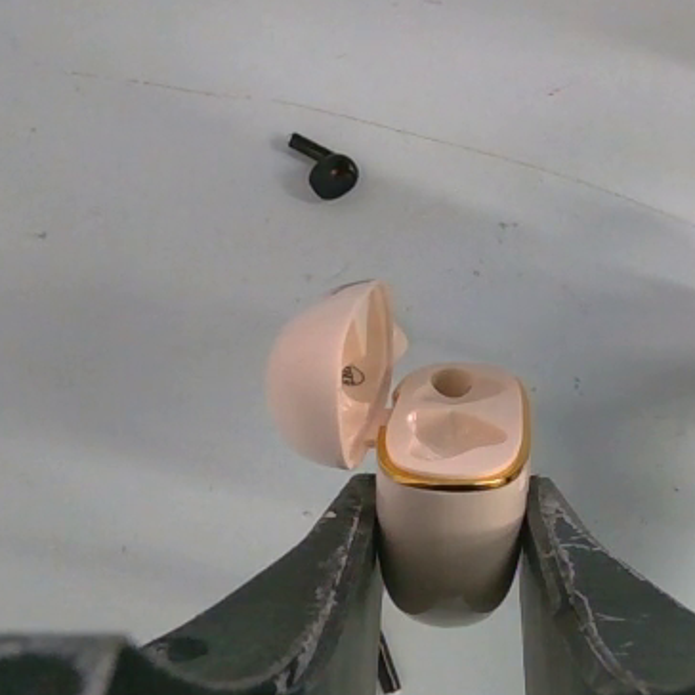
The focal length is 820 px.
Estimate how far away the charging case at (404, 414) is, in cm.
12.3
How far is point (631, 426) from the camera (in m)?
0.322
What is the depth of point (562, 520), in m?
0.123
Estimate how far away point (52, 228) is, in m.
0.279
